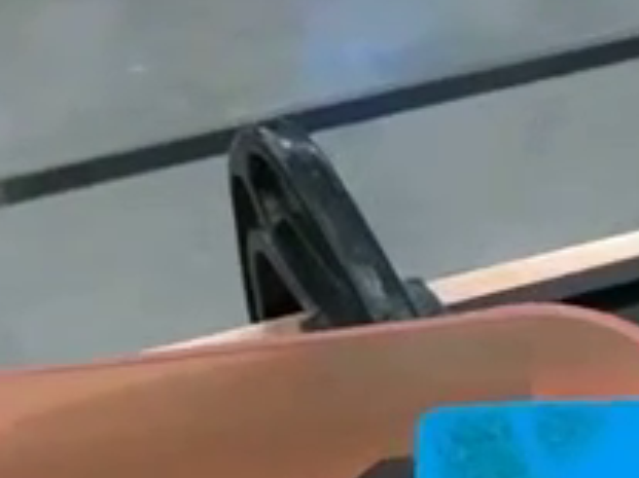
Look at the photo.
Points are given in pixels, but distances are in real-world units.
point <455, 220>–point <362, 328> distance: 139.6 centimeters
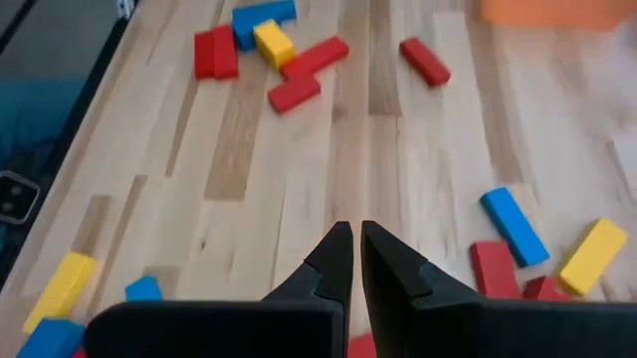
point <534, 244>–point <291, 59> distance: 33.8 centimeters
